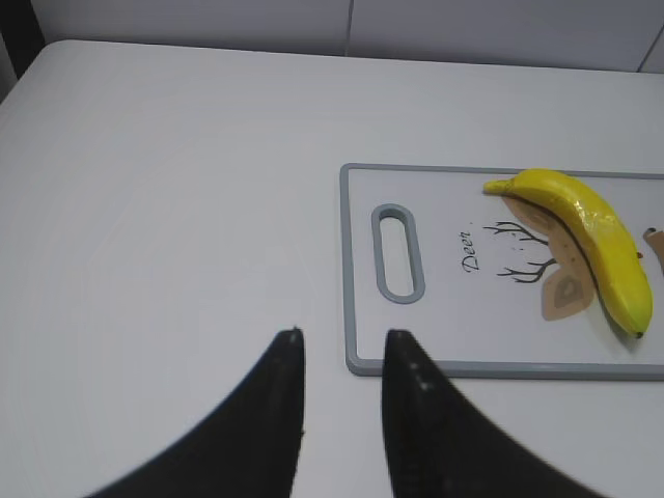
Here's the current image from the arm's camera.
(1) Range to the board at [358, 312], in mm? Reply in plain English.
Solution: The range from the camera to the board at [358, 312] is 410mm.
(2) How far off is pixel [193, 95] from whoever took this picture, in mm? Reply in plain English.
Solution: The distance from the camera to pixel [193, 95] is 607mm.
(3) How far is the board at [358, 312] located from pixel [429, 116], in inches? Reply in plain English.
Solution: The board at [358, 312] and pixel [429, 116] sit about 11.4in from each other.
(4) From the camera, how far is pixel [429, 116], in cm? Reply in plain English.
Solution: The depth of pixel [429, 116] is 59.7cm.
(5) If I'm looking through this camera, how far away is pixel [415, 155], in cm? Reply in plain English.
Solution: In this image, the depth of pixel [415, 155] is roughly 54.9cm.
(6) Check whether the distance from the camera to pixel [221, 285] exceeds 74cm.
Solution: no
